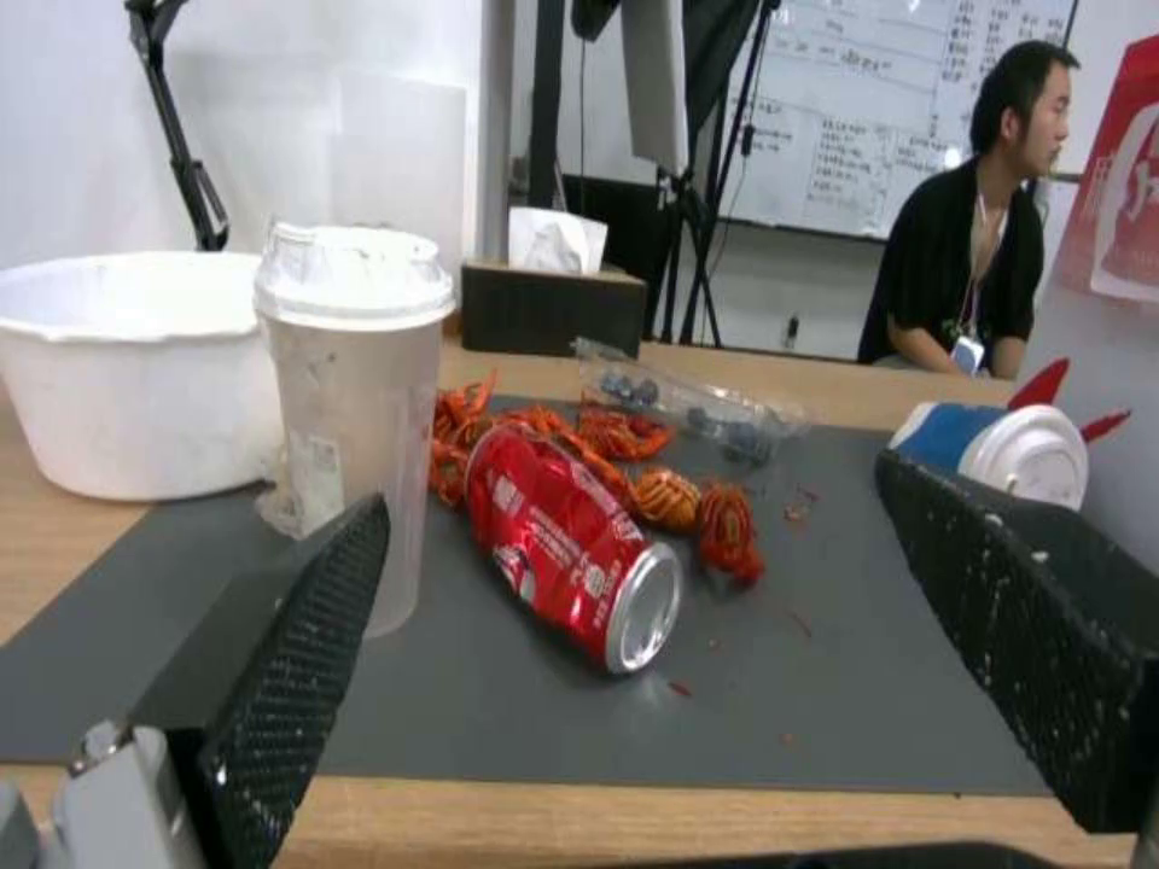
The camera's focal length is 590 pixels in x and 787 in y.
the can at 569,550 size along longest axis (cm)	14
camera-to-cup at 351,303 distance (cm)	23
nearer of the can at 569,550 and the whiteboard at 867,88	can
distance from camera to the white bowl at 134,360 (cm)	33
